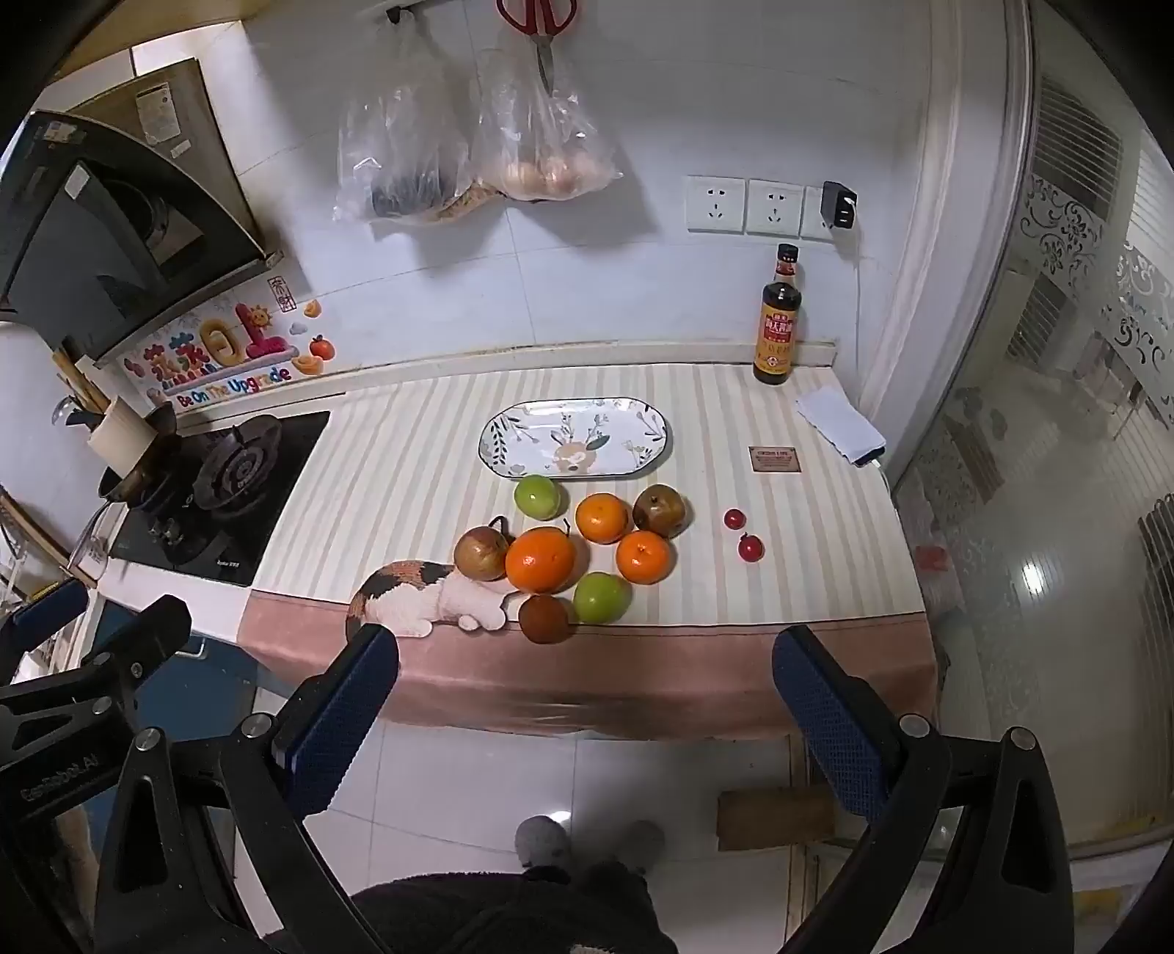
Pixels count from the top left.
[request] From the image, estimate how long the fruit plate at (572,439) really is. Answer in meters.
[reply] 0.280 m
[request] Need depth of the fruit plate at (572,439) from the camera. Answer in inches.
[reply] 26.9 in
